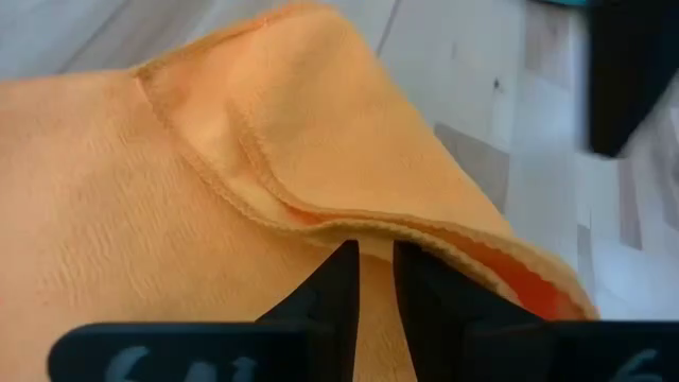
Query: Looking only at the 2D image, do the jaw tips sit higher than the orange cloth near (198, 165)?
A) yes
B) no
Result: B
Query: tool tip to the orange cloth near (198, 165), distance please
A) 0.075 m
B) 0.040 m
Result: A
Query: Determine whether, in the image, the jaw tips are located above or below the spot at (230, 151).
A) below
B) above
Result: A
